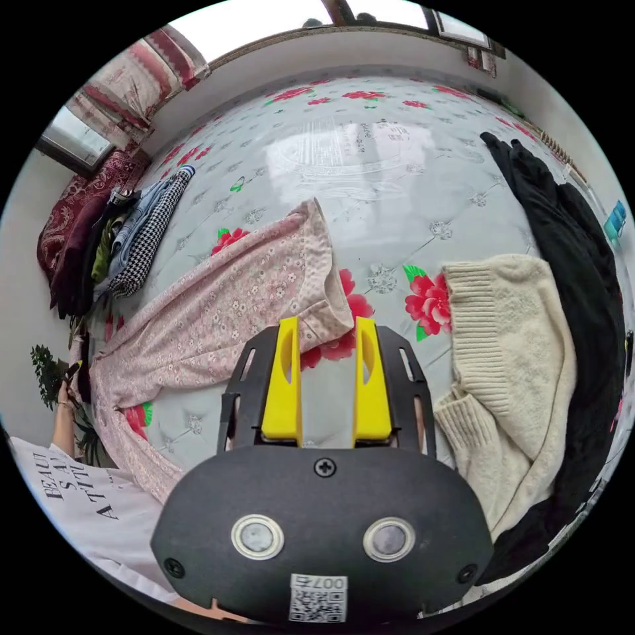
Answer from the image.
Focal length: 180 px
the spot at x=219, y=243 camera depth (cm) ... 24.7
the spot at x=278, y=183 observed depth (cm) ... 24.3
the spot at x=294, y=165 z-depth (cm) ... 24.4
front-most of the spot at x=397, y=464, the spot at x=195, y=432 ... spot at x=397, y=464
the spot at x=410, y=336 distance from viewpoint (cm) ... 16.9
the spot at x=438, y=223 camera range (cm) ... 17.7
